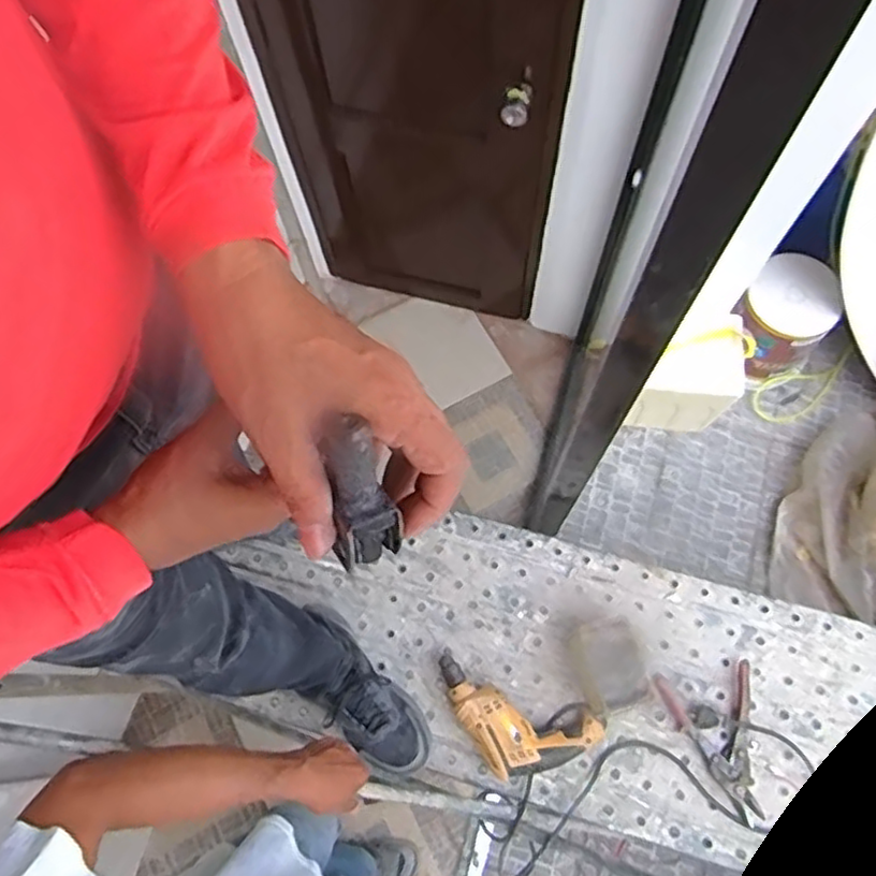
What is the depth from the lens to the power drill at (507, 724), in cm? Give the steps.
Edge pixels: (437, 662), (605, 731)
Actual span parallel to the image plane ≈ 28.4 cm
Span in the image = √((605 - 437)² + (731 - 662)²) = 182 px
Focal length ≈ 700 px
Distance = focal length · actual span / span in the image = 700 · 28.4 / 182 = 109.2 cm
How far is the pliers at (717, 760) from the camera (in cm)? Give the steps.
Edge pixels: (746, 660), (761, 821)
Actual span parallel to the image plane ≈ 25.3 cm
Span in the image = √((761 - 746)² + (821 - 660)²) = 162 px
Distance = focal length · actual span / span in the image = 700 · 25.3 / 162 = 109.3 cm
